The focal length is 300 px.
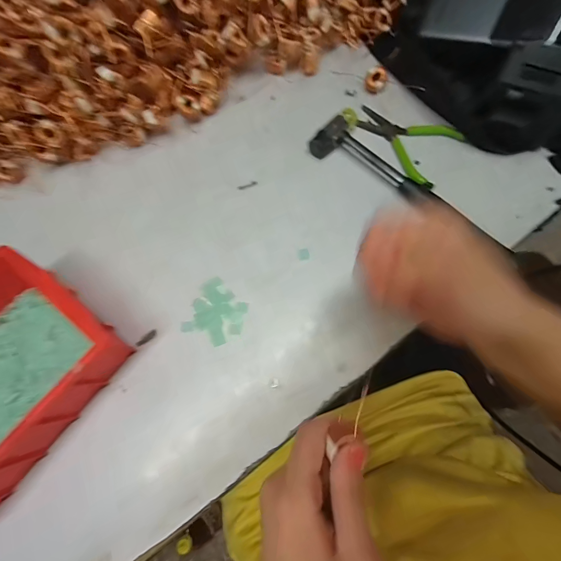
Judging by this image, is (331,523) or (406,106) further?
(406,106)

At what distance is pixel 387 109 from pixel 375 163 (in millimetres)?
82

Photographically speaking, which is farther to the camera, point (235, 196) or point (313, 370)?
point (235, 196)

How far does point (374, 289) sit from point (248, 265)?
0.144m

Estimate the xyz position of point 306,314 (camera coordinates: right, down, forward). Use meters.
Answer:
(0.025, 0.032, 0.282)

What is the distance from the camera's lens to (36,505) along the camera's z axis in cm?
25.4

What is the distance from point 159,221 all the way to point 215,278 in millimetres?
98

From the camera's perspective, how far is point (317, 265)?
0.970 ft

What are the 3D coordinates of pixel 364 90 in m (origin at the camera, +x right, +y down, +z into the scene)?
(0.098, -0.222, 0.350)

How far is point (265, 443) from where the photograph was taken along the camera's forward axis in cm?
25.5

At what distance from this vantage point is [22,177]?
0.335 meters

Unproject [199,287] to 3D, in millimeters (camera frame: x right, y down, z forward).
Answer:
(-80, 6, 298)

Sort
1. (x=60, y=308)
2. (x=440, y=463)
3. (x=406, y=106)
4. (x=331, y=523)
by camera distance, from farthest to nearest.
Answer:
1. (x=406, y=106)
2. (x=440, y=463)
3. (x=60, y=308)
4. (x=331, y=523)

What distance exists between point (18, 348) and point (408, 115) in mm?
465

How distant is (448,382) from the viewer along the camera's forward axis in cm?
40.0

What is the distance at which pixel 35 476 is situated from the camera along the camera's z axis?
10.12 inches

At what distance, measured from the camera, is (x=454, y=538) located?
20.5cm

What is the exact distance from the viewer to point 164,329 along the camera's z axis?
0.938 feet

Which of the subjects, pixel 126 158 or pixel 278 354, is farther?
pixel 126 158

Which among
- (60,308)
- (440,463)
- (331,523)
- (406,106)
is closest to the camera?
(331,523)

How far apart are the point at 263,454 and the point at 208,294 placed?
0.151 meters

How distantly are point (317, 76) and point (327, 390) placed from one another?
36.2 centimetres

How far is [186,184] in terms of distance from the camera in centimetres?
34.2
